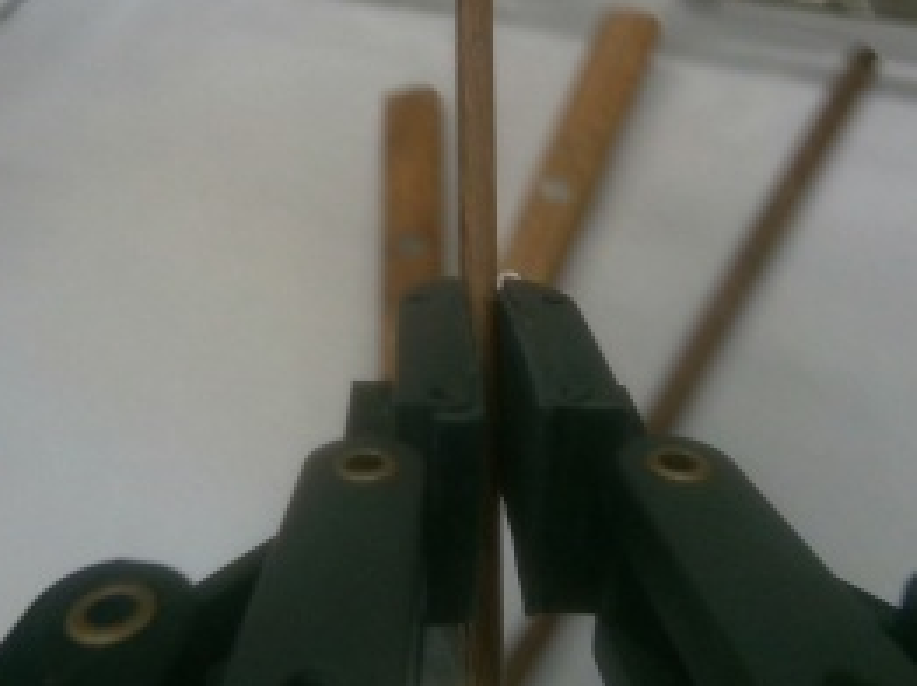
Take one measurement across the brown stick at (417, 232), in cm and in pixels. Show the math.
Physical size ≈ 1.4 cm
Edge pixels: (386, 232), (442, 232)
Size in the image = 442 - 386 = 56 px
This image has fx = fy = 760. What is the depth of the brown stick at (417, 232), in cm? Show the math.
Depth = focal length * physical size / size in the image = 760 * 1.4 / 56 = 19.0 cm
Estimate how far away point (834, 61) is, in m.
0.198
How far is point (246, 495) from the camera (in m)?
0.171
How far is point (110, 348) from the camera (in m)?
0.201
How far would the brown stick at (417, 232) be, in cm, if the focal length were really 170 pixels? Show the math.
Depth = focal length * physical size / size in the image = 170 * 1.4 / 56 = 4.2 cm
